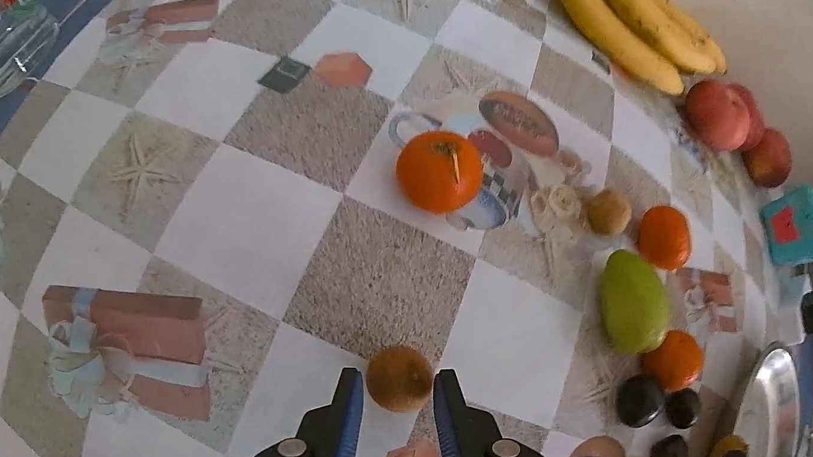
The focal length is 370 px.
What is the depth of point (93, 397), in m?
0.115
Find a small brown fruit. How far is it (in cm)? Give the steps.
Location: (400, 379)
Edges: (399, 344), (399, 413)
Apparent size = 413 − 344 = 69 px
Physical size ≈ 2.7 cm
Distance = focal length × physical size / apparent size = 370 × 2.7 / 69 = 14.5 cm
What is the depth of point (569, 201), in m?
0.184
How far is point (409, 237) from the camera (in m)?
0.161
